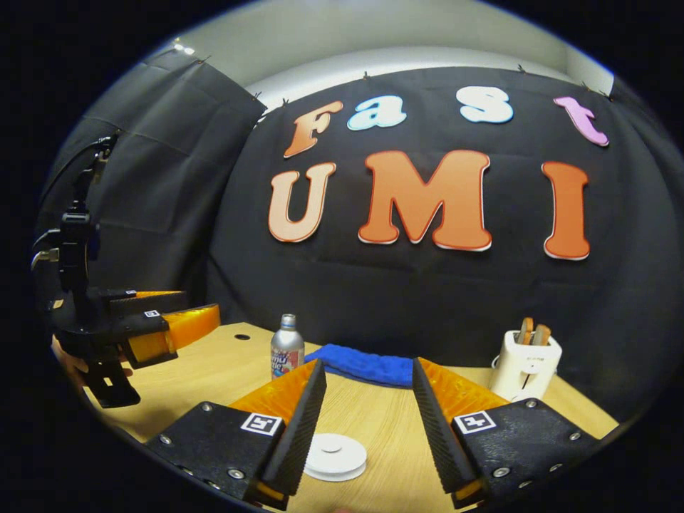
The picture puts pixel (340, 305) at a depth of 67.3 centimetres.
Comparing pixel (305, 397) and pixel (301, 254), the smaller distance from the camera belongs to pixel (305, 397).
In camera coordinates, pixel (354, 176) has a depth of 68.7 centimetres.
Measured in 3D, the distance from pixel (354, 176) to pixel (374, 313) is 48.4 centimetres.
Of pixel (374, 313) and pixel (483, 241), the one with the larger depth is pixel (374, 313).
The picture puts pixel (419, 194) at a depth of 57.3 centimetres.
